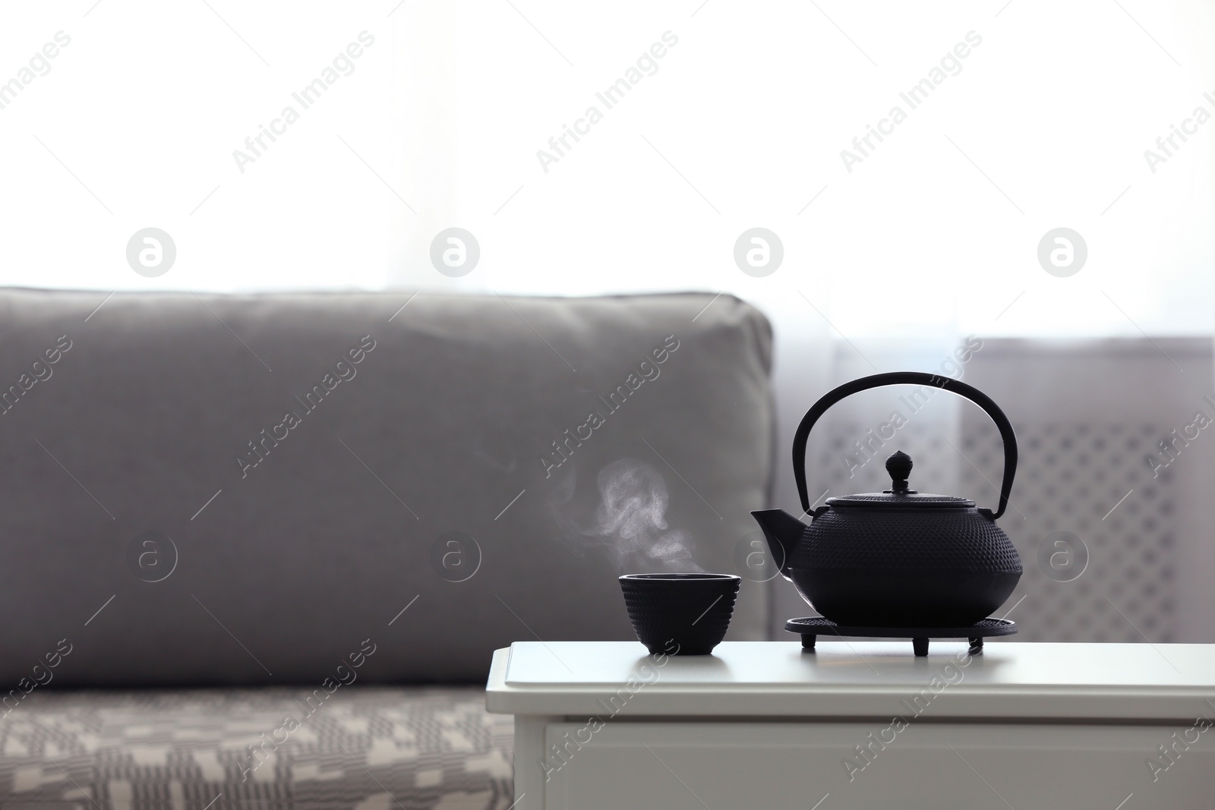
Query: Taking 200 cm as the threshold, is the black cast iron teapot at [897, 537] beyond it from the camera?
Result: no
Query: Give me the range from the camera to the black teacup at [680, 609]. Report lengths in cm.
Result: 93 cm
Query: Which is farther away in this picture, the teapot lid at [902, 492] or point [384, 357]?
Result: point [384, 357]
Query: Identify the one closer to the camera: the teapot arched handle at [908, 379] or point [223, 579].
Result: the teapot arched handle at [908, 379]
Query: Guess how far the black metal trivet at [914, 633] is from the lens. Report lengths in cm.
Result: 90 cm
